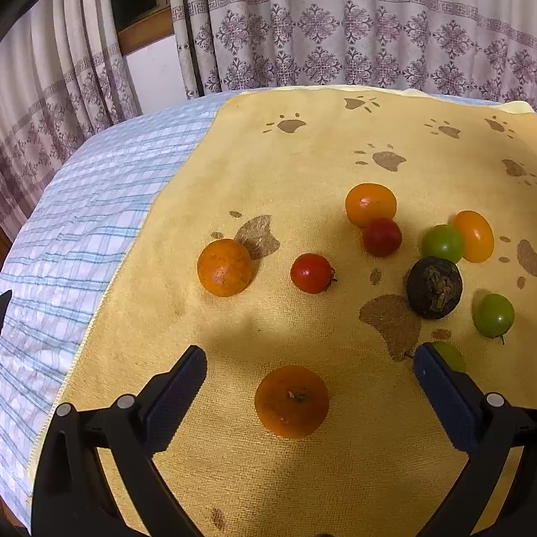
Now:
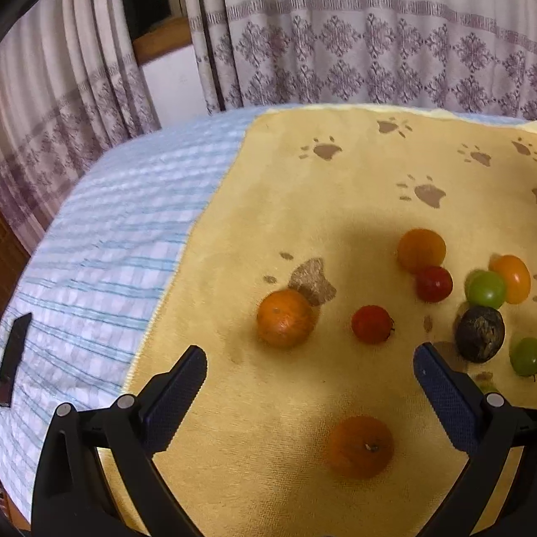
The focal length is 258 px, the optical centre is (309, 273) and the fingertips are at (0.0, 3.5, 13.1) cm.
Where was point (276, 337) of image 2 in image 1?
[212, 285]
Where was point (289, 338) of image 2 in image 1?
[225, 285]
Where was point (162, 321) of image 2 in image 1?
[119, 280]
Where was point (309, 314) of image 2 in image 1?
[247, 262]
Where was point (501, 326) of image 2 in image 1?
[457, 278]
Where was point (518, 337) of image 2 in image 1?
[481, 295]
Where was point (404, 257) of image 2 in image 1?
[352, 211]
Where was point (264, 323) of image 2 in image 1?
[202, 270]
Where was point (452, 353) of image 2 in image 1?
[402, 307]
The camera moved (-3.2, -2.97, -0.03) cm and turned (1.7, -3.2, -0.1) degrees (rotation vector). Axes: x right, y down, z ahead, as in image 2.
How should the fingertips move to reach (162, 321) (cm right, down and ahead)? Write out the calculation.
Same point in image 1: (119, 280)
Lens distortion: too large to triangulate
Depth ≈ 19.2 cm
Right of the camera ≈ -12.6 cm
Down from the camera ≈ 4.1 cm
Offset = (right, down, depth) - fingertips = (-12.6, 4.1, 19.2) - (0.0, 3.5, 13.1) = (-12.6, 0.6, 6.1) cm
If I closed now, would that point be between the fingertips? no
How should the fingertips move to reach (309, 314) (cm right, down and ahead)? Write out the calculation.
Same point in image 1: (247, 262)
Lens distortion: small
With the camera's turn undone = (247, 262) rotated by (-1.7, 3.2, 0.1) degrees = (262, 270)
Parallax in x = 262 - 309 = -47 px
Pixels from centre = 262 - 309 = -47 px
Depth = (focal length × move right - pixels from centre × move ahead) / parallax = (258 × (-3.2) - (-47) × (-0.03)) / (-47) = (-825.6 - 1.41) / (-47) = -827.01 / (-47) = 17.6 cm
Right of the camera = (x - centre x) × depth / focal length = (309 - 309) × 17.6 / 258 = 0.0 cm
Down from the camera = (y - centre y) × depth / focal length = (314 - 273) × 17.6 / 258 = 2.8 cm
Offset = (right, down, depth) - fingertips = (0.0, 2.8, 17.6) - (0.0, 3.5, 13.1) = (0.0, -0.7, 4.5) cm
If I closed now, would that point be between the fingertips? no
